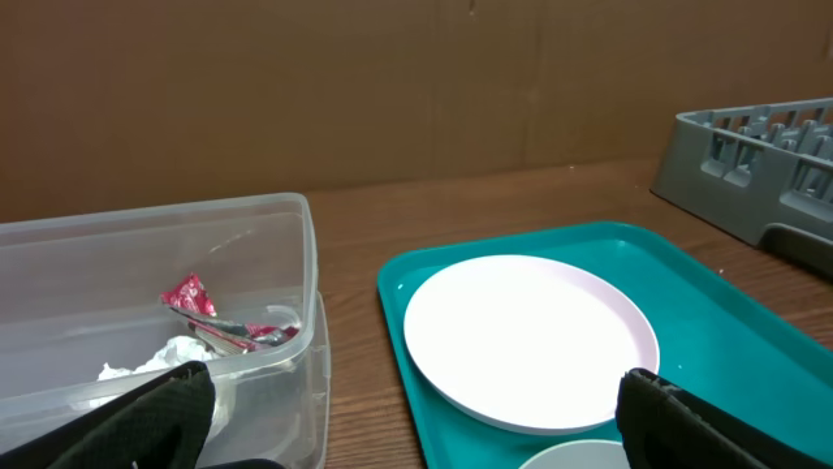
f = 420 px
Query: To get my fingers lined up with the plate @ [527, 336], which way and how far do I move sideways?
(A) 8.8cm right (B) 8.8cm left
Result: (A) 8.8cm right
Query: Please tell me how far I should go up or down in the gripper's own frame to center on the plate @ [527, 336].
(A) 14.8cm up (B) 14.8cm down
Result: (B) 14.8cm down
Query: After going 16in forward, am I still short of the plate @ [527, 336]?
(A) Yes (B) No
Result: (B) No
